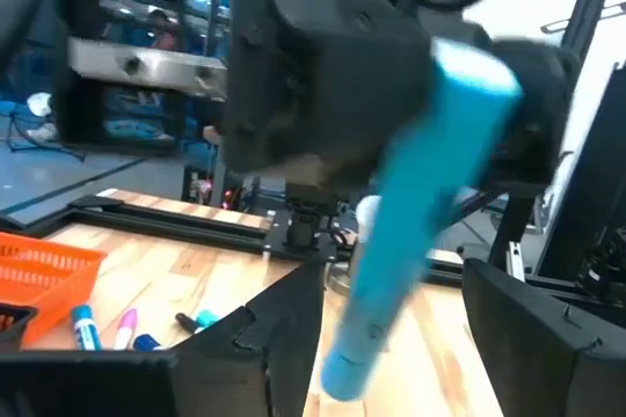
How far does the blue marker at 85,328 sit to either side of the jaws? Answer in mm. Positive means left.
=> 279
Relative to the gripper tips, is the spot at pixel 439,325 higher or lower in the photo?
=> lower
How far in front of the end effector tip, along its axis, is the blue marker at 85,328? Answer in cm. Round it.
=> 20
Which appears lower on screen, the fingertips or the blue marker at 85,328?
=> the blue marker at 85,328
